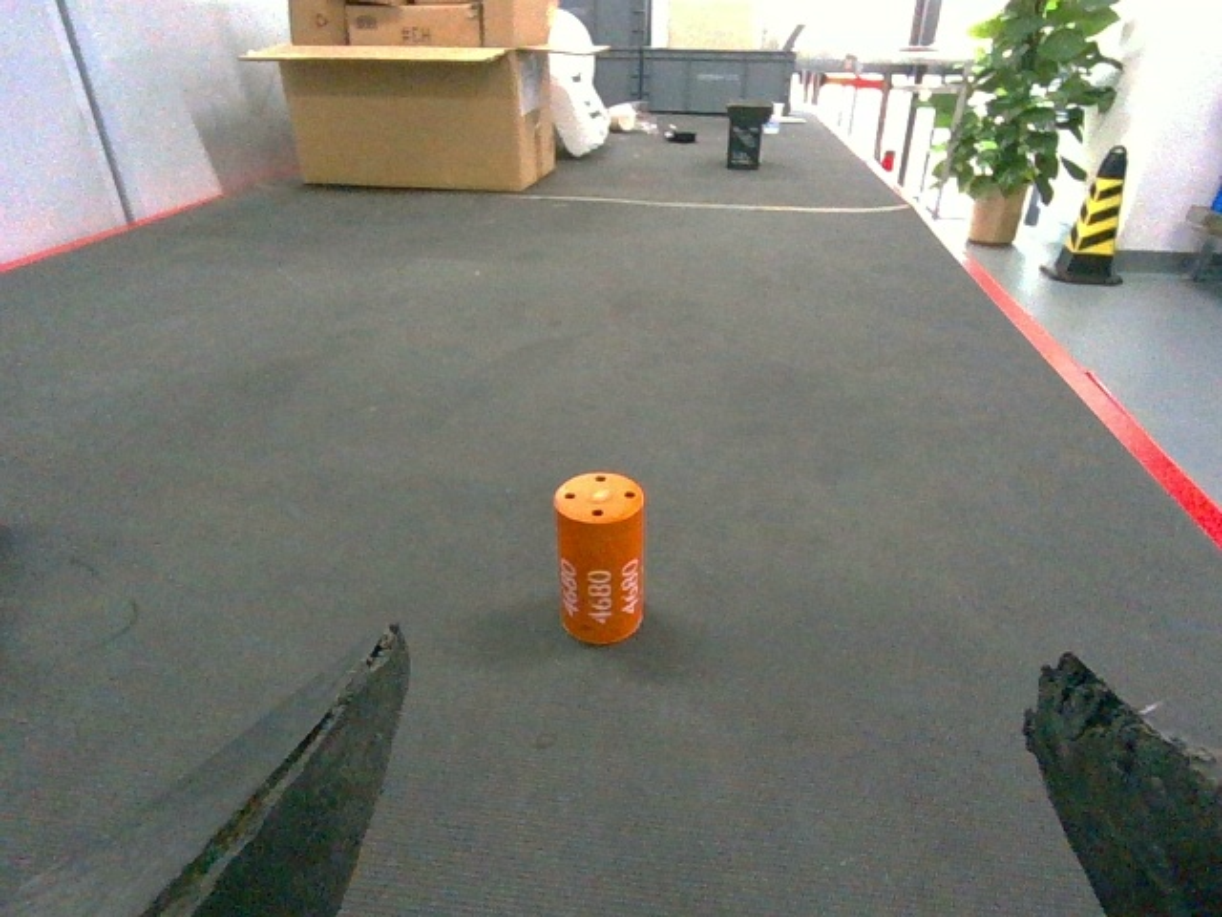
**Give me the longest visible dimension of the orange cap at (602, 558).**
3.6in

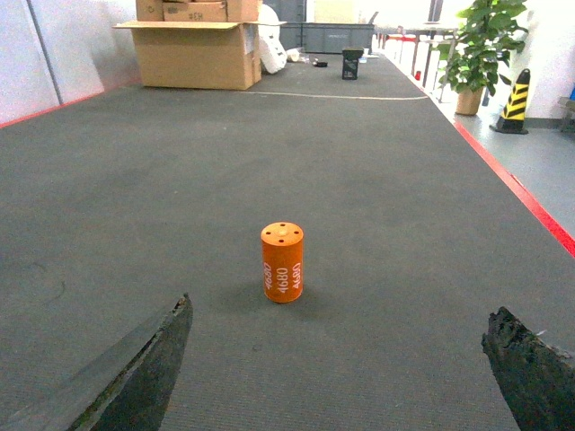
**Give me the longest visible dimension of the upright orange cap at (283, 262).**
3.6in

